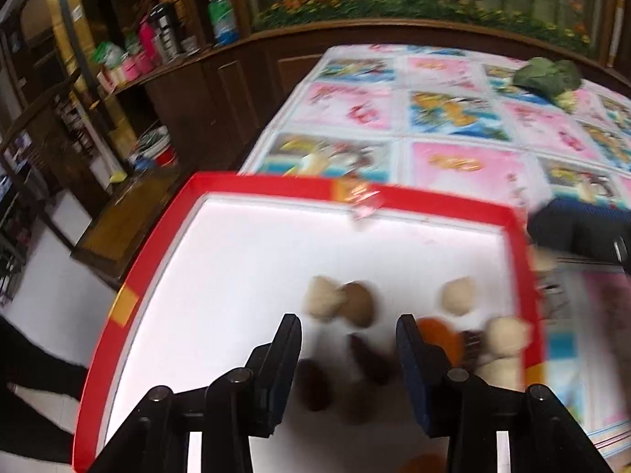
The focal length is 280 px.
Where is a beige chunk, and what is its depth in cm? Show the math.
Location: (457, 294)
Edge pixels: (457, 278), (457, 316)
Span in pixels = 316 - 278 = 38 px
Real span ≈ 2.2 cm
Distance from the camera = focal length · real span / span in pixels = 280 · 2.2 / 38 = 16.2 cm
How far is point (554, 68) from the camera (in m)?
0.310
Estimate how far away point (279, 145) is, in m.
0.274
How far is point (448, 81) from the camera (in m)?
0.380
